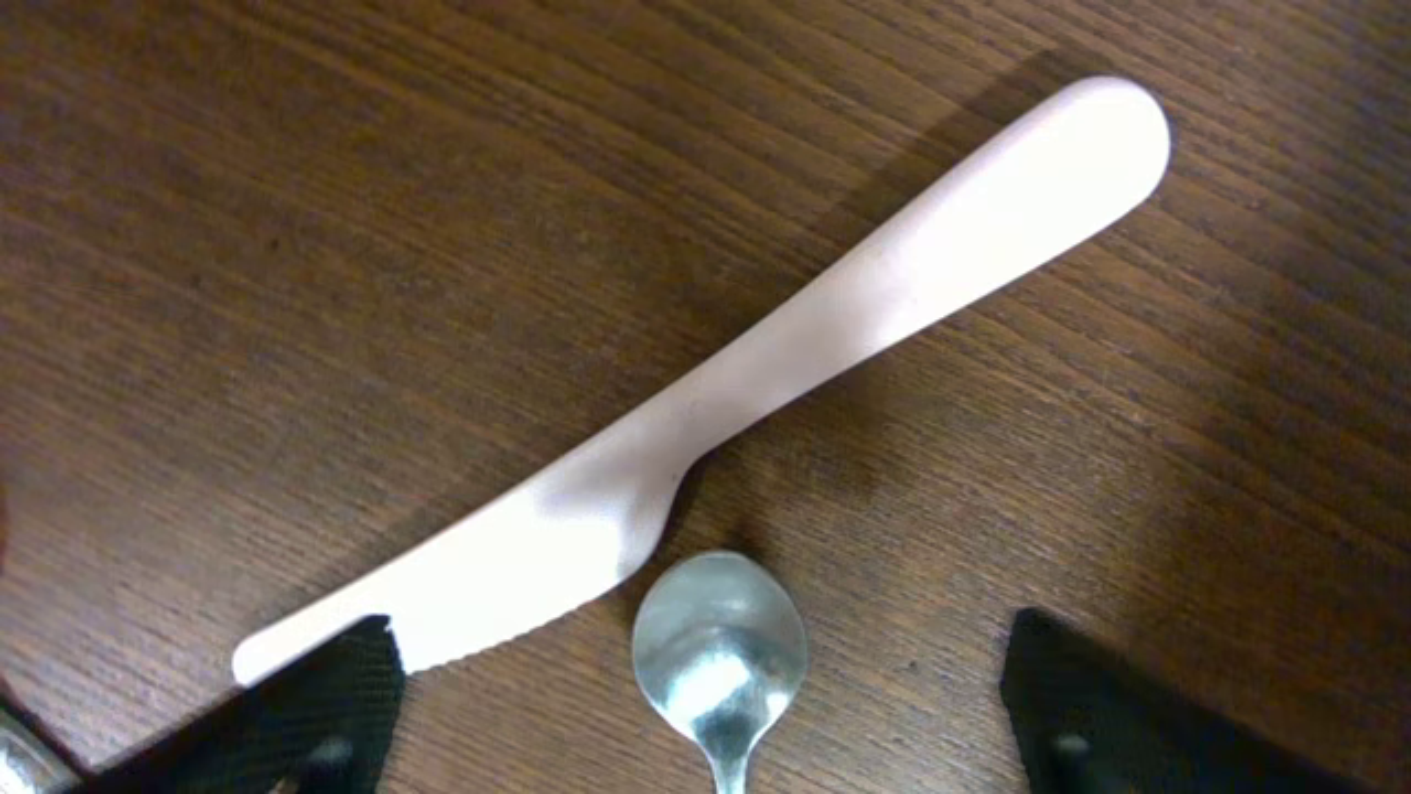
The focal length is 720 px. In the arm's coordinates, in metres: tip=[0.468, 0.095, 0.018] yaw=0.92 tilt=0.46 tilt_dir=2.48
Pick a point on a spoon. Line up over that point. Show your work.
Spoon: pixel (717, 631)
Where the gripper would land: (703, 622)
Gap right in the image: about 0.002 m
Gap up in the image: about -0.001 m
Image right, in the arm's axes = (cos(yaw), sin(yaw)) = (cos(0.92), sin(0.92)) = (0.606, 0.796)
Image up, in the arm's axes = (-sin(yaw), cos(yaw)) = (-0.796, 0.606)
Move = gap right * image right + gap up * image up = 0.002 * (0.606, 0.796) + (-0.001) * (-0.796, 0.606) = (0.002, 0.001) m
New position = tip + move = (0.468, 0.095) + (0.002, 0.001) = (0.470, 0.096) m
Length of the move = sqrt(0.002^2 + 0.001^2) = 0.002 m
Already lined up (within 0.02 m)? 0.002 < 0.02, so yes
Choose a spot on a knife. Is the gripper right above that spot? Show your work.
Knife: pixel (1061, 175)
Where the gripper would land: (703, 622)
Gap right in the image: about 0.059 m
Gap up in the image: about 0.071 m
Image right, in the arm's axes = (cos(yaw), sin(yaw)) = (cos(0.92), sin(0.92)) = (0.606, 0.796)
Image up, in the arm's axes = (-sin(yaw), cos(yaw)) = (-0.796, 0.606)
Move = gap right * image right + gap up * image up = 0.059 * (0.606, 0.796) + 0.071 * (-0.796, 0.606) = (-0.021, 0.090) m
New position = tip + move = (0.468, 0.095) + (-0.021, 0.090) = (0.447, 0.185) m
Length of the move = sqrt((-0.021)^2 + 0.090^2) = 0.092 m
Lined up (within 0.02 m)? 0.092 >= 0.02, so no
